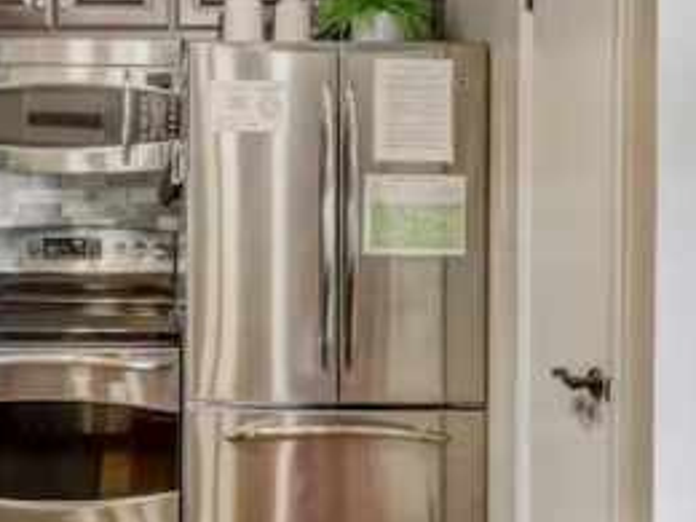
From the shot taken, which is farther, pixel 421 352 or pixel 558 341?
pixel 421 352

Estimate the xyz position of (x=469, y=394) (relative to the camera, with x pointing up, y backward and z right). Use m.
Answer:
(-0.30, -2.50, 0.26)

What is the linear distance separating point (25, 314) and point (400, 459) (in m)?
1.06

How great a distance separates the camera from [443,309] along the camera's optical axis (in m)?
2.47

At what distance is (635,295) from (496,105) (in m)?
0.79

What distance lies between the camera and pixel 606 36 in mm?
1844

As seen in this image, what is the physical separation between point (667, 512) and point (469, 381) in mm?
812

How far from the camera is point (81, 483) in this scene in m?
2.42

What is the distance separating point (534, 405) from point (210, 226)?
30.4 inches

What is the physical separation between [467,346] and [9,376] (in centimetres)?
107

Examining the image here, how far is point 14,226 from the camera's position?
2810mm

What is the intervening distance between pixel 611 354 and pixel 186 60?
1.14 metres

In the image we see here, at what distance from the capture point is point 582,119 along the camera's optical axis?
6.42 ft

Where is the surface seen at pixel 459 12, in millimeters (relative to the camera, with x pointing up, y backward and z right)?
(627, -2666, 267)

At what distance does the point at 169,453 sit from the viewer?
7.99 ft

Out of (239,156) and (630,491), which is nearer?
(630,491)

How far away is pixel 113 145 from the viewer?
8.41ft

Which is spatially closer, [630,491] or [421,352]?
[630,491]

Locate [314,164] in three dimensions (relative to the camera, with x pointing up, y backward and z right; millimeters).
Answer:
(219, -2362, -81)

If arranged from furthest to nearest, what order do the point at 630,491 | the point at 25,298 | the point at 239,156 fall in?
the point at 25,298
the point at 239,156
the point at 630,491

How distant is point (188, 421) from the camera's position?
2.41 meters

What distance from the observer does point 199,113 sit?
7.62 feet

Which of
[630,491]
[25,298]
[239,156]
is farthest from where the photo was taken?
[25,298]
